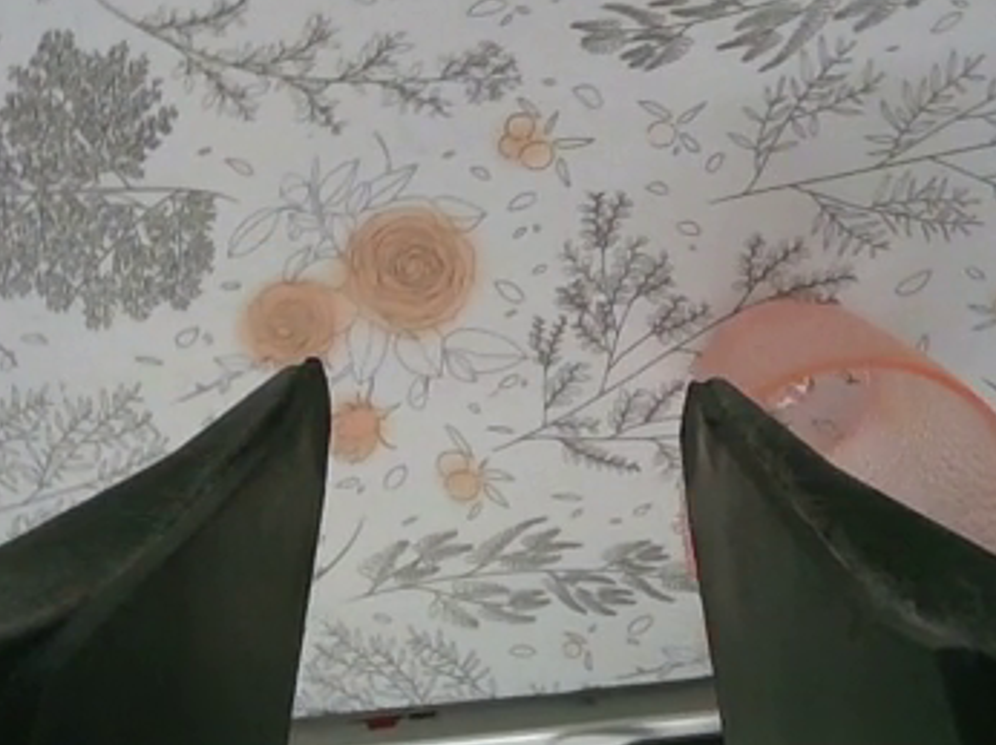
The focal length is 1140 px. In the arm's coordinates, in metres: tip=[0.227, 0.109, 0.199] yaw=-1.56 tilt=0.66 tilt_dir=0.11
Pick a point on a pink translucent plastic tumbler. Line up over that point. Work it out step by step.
Pink translucent plastic tumbler: at (873, 404)
Spot straight below the gripper: (563, 183)
Offset right in the image ≈ 0.094 m
Offset up in the image ≈ -0.065 m
Image right, in the arm's axes = (cos(yaw), sin(yaw)) = (cos(-1.56), sin(-1.56)) = (0.011, -1.000)
Image up, in the arm's axes = (-sin(yaw), cos(yaw)) = (1.000, 0.011)
Move = offset right × image right + offset up × image up = 0.094 × (0.011, -1.000) + (-0.065) × (1.000, 0.011) = (-0.064, -0.095) m
New position = tip + move = (0.227, 0.109) + (-0.064, -0.095) = (0.163, 0.014) m
Distance to move = √((-0.064)² + (-0.095)²) = 0.115 m
Lined up before moving (within 0.02 m)? 0.115 ≥ 0.02, so no
